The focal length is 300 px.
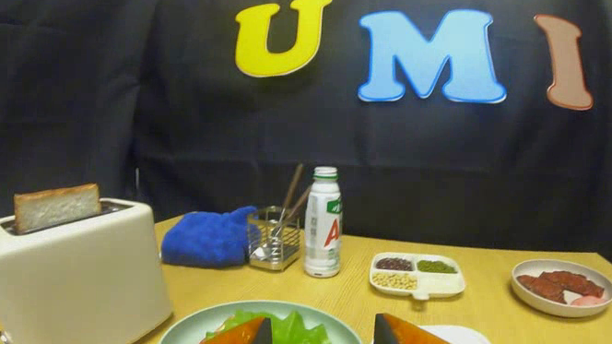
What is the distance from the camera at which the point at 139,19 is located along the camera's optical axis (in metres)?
0.949

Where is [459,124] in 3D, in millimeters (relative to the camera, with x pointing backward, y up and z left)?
(-628, 133, -350)

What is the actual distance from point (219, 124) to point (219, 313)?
0.691 m

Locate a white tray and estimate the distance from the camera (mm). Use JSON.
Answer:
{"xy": [478, 341], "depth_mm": 257}

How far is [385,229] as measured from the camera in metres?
0.710

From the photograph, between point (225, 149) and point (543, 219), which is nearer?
point (543, 219)

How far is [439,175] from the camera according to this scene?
2.149 ft

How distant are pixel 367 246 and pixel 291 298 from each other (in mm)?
272

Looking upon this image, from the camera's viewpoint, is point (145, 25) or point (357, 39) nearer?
point (357, 39)

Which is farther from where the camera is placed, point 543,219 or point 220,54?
point 220,54

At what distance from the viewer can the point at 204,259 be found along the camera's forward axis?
19.43 inches

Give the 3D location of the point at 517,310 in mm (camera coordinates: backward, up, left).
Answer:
(-316, -225, -310)

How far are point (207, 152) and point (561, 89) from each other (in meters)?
1.020

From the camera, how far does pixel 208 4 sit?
0.916 meters

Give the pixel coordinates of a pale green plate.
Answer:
(189, 341)

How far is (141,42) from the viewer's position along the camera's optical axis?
0.994 m

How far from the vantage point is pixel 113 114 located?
3.142 feet

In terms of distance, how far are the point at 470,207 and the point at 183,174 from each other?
86.0 centimetres

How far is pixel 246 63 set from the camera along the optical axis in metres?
0.846

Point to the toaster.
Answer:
(68,295)
